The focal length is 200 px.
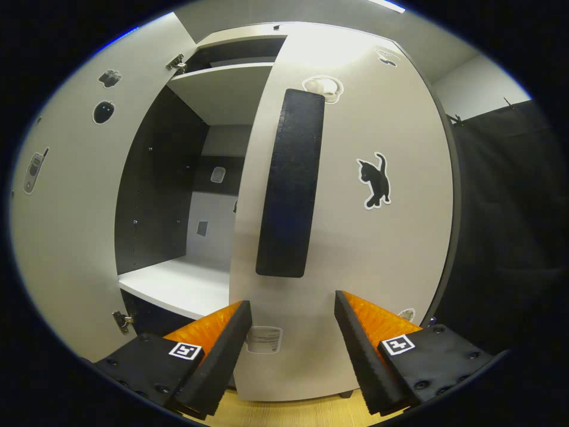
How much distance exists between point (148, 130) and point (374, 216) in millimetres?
384

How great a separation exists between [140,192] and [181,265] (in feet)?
0.744

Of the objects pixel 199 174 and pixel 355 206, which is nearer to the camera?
pixel 355 206

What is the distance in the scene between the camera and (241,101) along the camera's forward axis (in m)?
0.363

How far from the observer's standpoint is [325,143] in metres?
0.162

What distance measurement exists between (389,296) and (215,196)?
478 mm

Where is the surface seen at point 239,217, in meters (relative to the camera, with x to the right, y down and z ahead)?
(-0.037, 0.004, 0.152)

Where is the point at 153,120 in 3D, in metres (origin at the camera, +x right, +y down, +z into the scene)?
(-0.245, -0.200, 0.248)

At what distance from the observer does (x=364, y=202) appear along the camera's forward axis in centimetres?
16.4

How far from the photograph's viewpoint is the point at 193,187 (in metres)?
0.492

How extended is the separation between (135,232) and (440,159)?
50.2cm

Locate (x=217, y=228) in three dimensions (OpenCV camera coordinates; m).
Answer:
(-0.184, 0.047, 0.496)

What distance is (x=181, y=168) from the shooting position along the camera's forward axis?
0.408m

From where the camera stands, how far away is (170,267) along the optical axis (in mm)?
361

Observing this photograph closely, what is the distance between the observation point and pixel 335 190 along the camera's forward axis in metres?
0.162

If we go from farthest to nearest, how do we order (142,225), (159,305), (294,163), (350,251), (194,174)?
(194,174) → (142,225) → (159,305) → (350,251) → (294,163)

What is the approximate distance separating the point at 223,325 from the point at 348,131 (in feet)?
0.702

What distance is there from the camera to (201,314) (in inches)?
8.10

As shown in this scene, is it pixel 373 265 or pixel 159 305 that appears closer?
pixel 373 265

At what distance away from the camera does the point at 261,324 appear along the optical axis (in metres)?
0.154

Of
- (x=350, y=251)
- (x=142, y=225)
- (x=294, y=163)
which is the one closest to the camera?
(x=294, y=163)

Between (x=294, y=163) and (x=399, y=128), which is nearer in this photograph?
(x=294, y=163)

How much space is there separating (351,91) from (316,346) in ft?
1.085
